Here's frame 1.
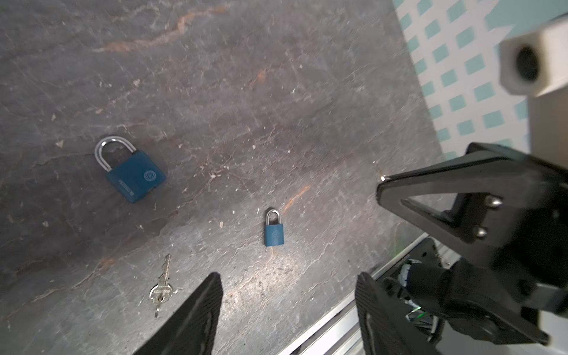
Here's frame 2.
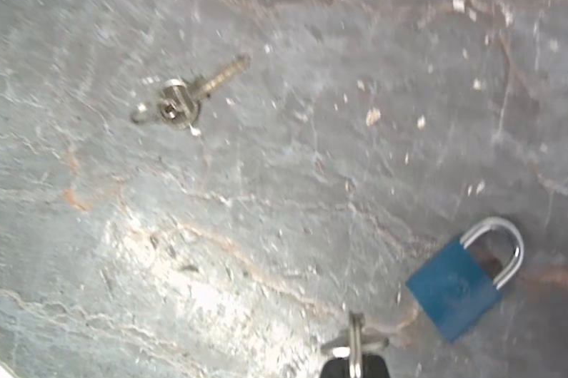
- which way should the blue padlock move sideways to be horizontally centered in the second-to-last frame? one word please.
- Right
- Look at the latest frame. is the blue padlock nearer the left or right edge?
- Right
